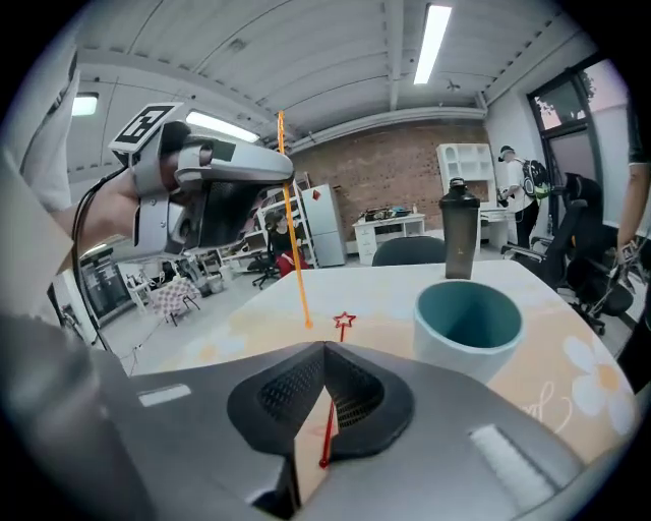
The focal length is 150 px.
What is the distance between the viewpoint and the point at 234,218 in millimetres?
137

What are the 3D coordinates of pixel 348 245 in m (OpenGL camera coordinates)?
(0.527, 0.438, -3.391)

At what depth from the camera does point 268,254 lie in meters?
2.73

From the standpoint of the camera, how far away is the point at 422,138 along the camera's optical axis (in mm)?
2095

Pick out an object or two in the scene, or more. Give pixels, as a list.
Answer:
- red star stick [330, 426]
- teal cup [460, 356]

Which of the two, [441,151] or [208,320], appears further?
[208,320]

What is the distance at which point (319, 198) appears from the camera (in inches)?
102.56

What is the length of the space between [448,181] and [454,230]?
9.371 feet

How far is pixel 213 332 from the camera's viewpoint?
0.36 metres

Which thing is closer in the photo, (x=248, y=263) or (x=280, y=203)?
(x=280, y=203)

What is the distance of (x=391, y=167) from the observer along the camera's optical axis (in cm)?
251.4

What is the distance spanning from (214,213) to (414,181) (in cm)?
332.9

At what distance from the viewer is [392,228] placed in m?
2.77

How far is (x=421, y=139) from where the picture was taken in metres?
2.11

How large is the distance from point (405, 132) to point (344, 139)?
3.898 feet

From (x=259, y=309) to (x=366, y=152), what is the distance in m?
3.30

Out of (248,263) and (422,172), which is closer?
(422,172)

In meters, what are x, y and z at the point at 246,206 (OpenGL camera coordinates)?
(-0.077, 0.058, -0.137)
